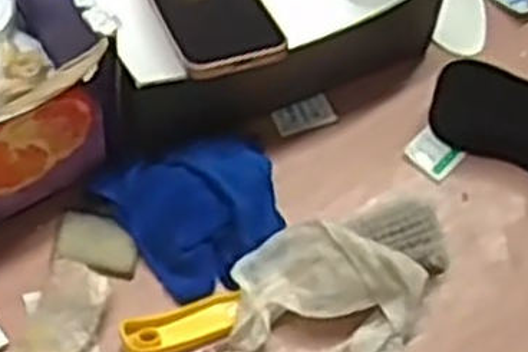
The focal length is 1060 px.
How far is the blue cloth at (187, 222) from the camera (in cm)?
73.7
